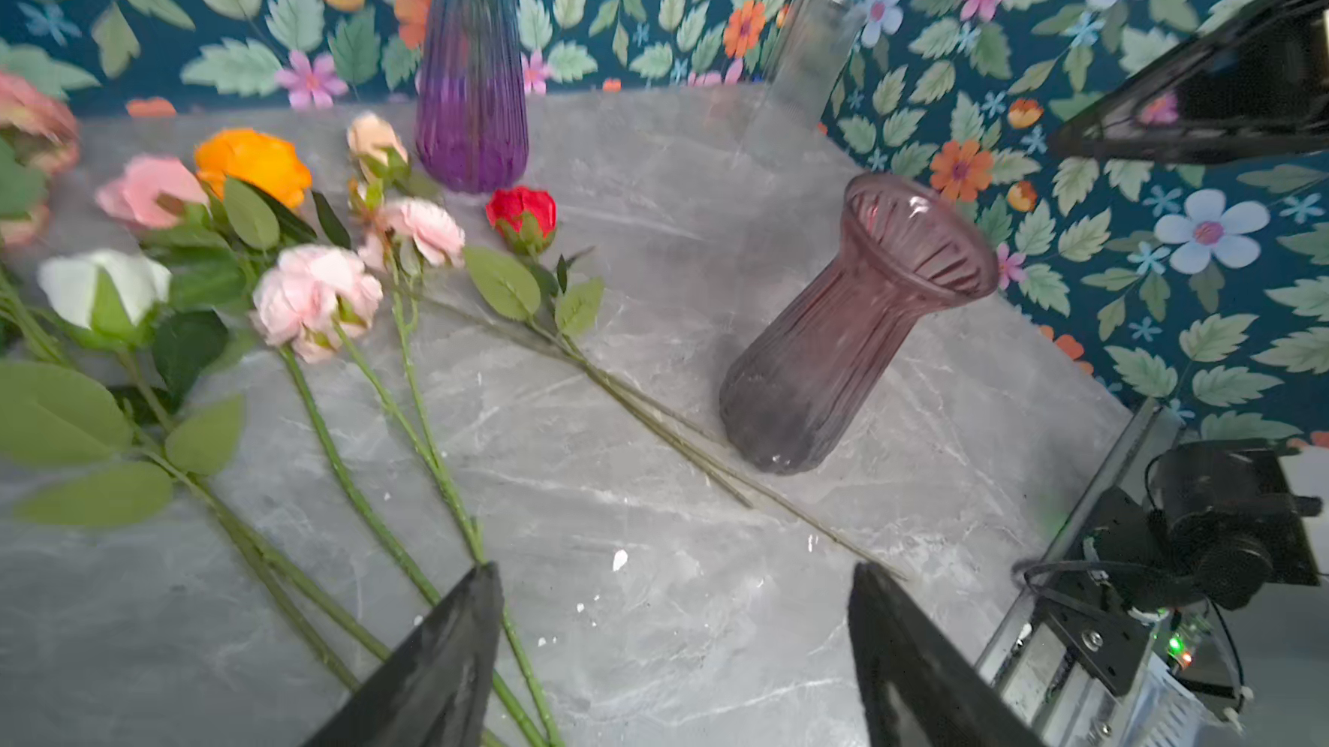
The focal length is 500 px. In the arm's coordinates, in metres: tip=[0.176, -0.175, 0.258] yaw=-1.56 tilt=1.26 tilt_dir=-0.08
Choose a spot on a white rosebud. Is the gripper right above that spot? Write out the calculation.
White rosebud: at (106, 287)
Going straight down, the gripper lands: below the picture
Offset right in the picture ≈ -0.305 m
Offset up in the picture ≈ 0.200 m
Picture right, in the arm's axes = (cos(yaw), sin(yaw)) = (cos(-1.56), sin(-1.56)) = (0.011, -1.000)
Picture up, in the arm's axes = (-sin(yaw), cos(yaw)) = (1.000, 0.011)
Move = offset right × picture right + offset up × picture up = -0.305 × (0.011, -1.000) + 0.200 × (1.000, 0.011) = (0.197, 0.307) m
Target = tip + move = (0.176, -0.175) + (0.197, 0.307) = (0.373, 0.132) m
Distance to move = √(0.197² + 0.307²) = 0.365 m
Lined up (within 0.02 m)? 0.365 ≥ 0.02, so no
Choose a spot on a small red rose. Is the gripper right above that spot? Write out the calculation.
Small red rose: at (522, 212)
Going straight down, the gripper lands: below the picture
Offset right in the picture ≈ -0.086 m
Offset up in the picture ≈ 0.351 m
Picture right, in the arm's axes = (cos(yaw), sin(yaw)) = (cos(-1.56), sin(-1.56)) = (0.011, -1.000)
Picture up, in the arm's axes = (-sin(yaw), cos(yaw)) = (1.000, 0.011)
Move = offset right × picture right + offset up × picture up = -0.086 × (0.011, -1.000) + 0.351 × (1.000, 0.011) = (0.350, 0.090) m
Target = tip + move = (0.176, -0.175) + (0.350, 0.090) = (0.526, -0.085) m
Distance to move = √(0.350² + 0.090²) = 0.361 m
Lined up (within 0.02 m)? 0.361 ≥ 0.02, so no
